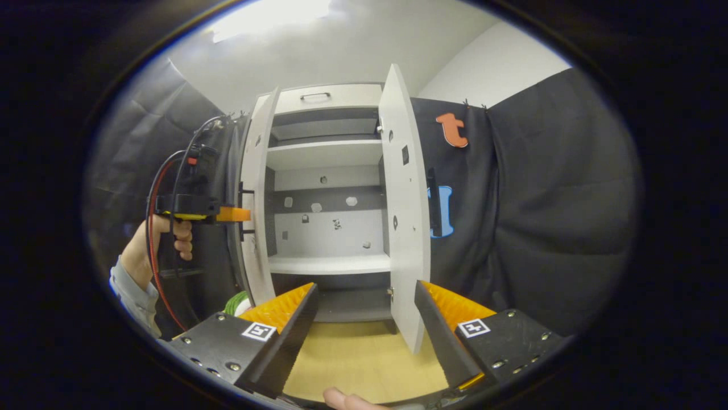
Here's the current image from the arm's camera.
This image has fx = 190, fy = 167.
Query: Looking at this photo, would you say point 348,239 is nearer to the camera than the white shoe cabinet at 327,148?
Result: No
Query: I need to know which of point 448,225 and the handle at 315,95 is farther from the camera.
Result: Point 448,225 is the farther one.
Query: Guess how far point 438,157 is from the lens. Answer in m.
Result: Maybe 0.764 meters.
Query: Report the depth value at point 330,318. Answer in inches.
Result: Roughly 20.7 inches from the viewpoint.
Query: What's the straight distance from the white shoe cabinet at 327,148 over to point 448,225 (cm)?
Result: Approximately 62.8 centimeters.
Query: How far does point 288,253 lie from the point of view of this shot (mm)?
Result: I'd estimate 697 millimeters.
